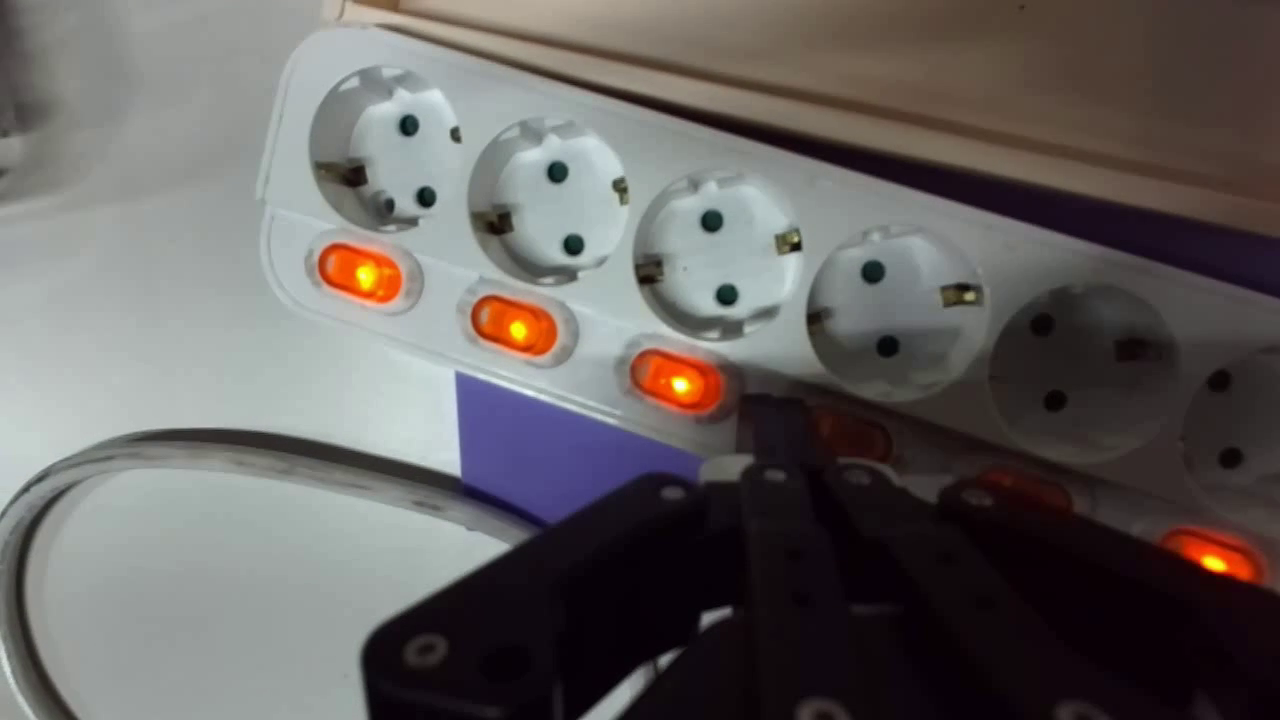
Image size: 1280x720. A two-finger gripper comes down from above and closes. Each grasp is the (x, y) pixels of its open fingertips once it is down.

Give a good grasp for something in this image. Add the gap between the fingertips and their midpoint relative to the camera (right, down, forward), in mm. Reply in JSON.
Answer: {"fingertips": [[411, 543], [426, 441]], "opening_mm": 33, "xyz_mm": [-70, 40, 226]}

